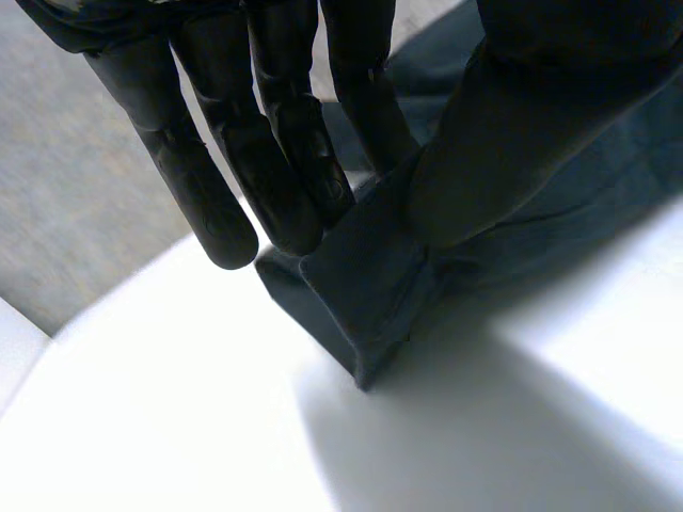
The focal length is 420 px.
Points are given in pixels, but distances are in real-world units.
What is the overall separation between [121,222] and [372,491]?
2.079 feet

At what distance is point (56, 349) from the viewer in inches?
22.53

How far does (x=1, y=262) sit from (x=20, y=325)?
9.9cm

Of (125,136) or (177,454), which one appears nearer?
(177,454)

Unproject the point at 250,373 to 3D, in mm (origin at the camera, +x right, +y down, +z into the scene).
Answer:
(-56, 69, 254)

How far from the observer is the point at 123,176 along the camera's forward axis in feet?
2.09

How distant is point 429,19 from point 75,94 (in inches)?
22.52

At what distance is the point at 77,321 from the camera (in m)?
0.64

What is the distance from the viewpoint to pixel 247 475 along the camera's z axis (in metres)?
0.19

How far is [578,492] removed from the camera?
0.397 feet

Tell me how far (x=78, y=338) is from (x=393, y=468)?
21.32 inches

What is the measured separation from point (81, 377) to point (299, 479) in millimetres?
351

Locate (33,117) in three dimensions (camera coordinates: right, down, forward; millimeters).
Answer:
(-430, -198, 578)

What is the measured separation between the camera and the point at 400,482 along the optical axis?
149 millimetres

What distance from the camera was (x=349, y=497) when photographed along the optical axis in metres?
0.15

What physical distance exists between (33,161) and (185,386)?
507mm

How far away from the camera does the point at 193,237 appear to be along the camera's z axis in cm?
65.5

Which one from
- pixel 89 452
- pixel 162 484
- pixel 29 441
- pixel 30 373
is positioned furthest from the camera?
pixel 30 373

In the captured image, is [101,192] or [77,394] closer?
[77,394]

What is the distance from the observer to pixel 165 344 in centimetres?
36.8

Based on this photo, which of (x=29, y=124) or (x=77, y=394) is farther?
(x=29, y=124)

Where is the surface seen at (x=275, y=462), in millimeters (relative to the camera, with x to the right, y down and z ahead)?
(-30, 90, 185)

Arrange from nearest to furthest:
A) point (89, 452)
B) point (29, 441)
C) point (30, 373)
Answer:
point (89, 452) < point (29, 441) < point (30, 373)
